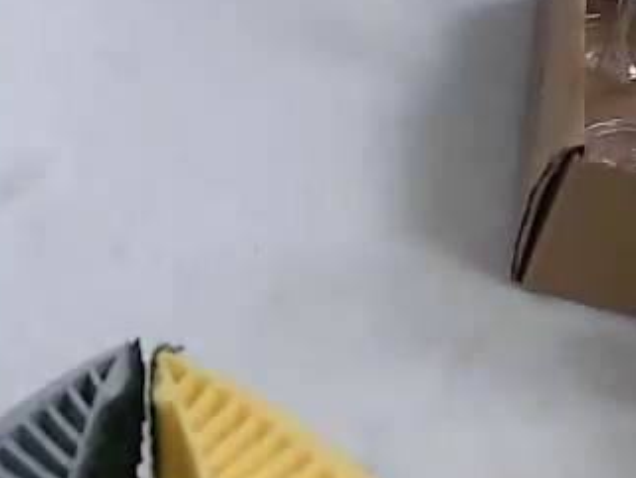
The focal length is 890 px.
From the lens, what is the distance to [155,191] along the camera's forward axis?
304 mm

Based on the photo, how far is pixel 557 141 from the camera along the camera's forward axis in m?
0.26

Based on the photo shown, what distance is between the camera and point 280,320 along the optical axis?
275mm

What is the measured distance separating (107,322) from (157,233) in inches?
1.45

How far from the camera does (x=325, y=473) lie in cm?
10.8

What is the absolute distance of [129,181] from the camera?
0.31 m

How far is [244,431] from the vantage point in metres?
0.12

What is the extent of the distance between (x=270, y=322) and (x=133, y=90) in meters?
0.12

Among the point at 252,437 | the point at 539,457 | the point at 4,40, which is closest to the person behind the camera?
the point at 252,437

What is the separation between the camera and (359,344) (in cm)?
27.2

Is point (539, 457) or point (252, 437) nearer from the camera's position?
point (252, 437)

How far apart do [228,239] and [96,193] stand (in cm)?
5.0

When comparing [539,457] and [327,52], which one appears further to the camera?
[327,52]

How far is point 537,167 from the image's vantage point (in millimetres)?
284

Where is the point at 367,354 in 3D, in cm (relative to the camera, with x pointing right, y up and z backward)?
(1.4, -3.4, -27.1)

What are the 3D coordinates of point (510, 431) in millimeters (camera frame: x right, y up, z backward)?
(52, -53, -259)

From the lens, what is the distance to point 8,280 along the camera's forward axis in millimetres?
275

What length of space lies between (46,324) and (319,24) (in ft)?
0.58

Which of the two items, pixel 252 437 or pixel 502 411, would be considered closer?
pixel 252 437

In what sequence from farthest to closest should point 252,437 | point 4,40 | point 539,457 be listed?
1. point 4,40
2. point 539,457
3. point 252,437

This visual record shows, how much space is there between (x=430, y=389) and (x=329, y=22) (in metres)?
0.17

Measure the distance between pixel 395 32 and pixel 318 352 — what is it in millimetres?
160

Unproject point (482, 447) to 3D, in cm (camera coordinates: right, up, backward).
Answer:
(4.4, -5.6, -25.5)
